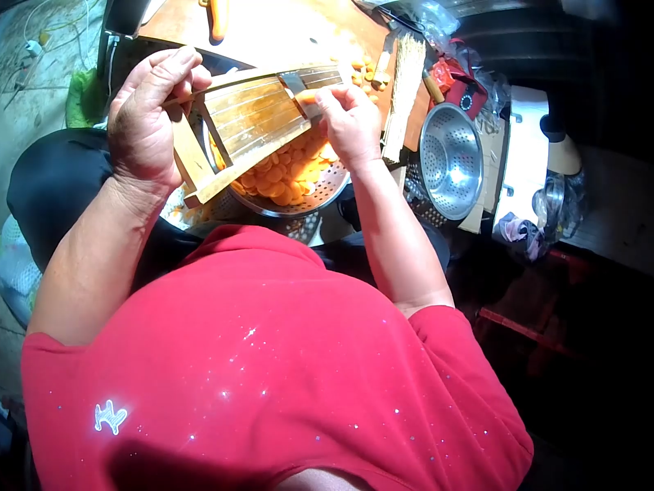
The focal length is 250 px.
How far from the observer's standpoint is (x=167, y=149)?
0.460ft

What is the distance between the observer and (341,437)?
120 mm

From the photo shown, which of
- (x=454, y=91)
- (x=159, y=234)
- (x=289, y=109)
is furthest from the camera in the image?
(x=454, y=91)

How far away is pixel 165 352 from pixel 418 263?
10.98 inches

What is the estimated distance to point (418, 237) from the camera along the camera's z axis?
0.301 m

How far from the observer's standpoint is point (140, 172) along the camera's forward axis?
134 millimetres

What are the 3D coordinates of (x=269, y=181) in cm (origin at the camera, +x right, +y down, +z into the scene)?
(-11.3, -12.8, 48.2)

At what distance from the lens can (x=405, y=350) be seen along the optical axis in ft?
0.608

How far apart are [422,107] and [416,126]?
0.065 metres

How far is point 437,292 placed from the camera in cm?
30.0

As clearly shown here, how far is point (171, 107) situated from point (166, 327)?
0.570ft

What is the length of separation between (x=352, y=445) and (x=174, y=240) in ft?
0.947

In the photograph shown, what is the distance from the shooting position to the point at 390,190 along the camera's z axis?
0.294m

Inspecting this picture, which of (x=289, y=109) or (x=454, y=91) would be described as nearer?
(x=289, y=109)

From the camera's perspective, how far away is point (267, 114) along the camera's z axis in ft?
0.800

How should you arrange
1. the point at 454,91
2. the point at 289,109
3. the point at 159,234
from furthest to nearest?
the point at 454,91 > the point at 289,109 > the point at 159,234

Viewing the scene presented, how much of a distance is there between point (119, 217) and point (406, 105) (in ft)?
1.942

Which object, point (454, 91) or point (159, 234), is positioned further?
point (454, 91)

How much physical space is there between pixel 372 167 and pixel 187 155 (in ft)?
0.692

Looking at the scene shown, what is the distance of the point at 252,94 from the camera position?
8.69 inches

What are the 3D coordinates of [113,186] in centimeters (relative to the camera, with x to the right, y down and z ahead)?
(-15.6, -4.3, 13.1)

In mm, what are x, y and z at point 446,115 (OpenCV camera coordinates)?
(412, -426, 693)
